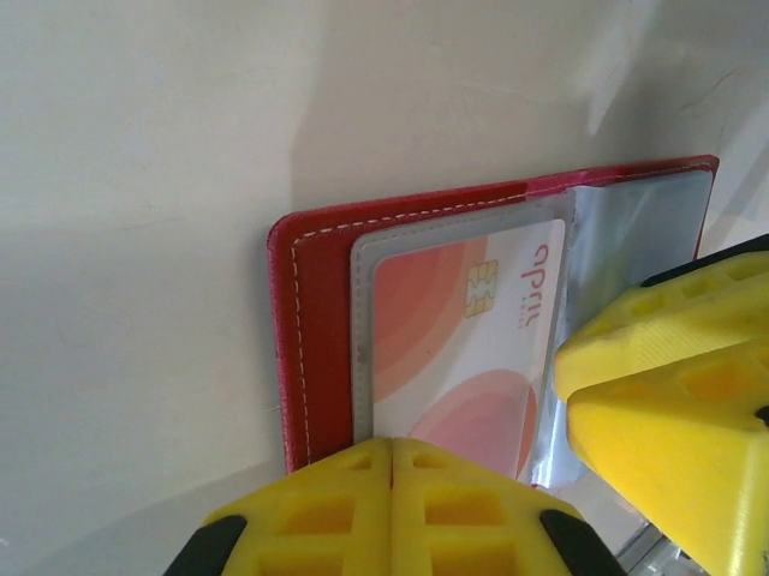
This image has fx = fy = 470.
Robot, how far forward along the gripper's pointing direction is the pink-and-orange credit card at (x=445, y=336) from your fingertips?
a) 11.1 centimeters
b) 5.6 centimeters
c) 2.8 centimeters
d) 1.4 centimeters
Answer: d)
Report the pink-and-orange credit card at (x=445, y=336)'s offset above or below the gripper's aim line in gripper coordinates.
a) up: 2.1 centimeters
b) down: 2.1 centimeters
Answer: a)
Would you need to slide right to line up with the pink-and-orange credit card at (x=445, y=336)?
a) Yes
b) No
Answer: a)
